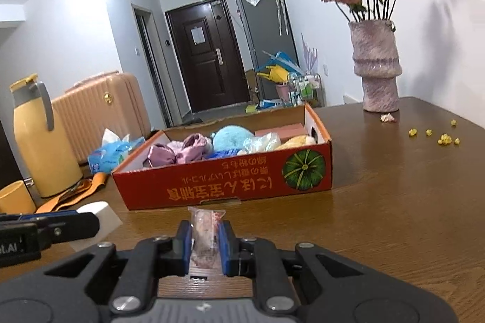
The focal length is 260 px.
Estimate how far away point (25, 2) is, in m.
2.499
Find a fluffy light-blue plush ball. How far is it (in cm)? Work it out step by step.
Position in the image: (230, 137)
Endpoints: (212, 139), (253, 135)
Size in pixels = √((253 - 212)² + (139 - 135)²) = 41 px
Actual size ≈ 8.2 cm
Depth = focal length · actual size / size in pixels = 260 · 8.2 / 41 = 52.0 cm
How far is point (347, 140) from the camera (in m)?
0.453
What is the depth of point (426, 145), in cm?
34.2
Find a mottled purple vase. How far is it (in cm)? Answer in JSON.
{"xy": [376, 57], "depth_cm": 48.5}
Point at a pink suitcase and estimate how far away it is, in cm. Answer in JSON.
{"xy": [103, 101], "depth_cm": 67.1}
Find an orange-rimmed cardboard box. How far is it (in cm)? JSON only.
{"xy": [296, 171], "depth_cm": 32.3}
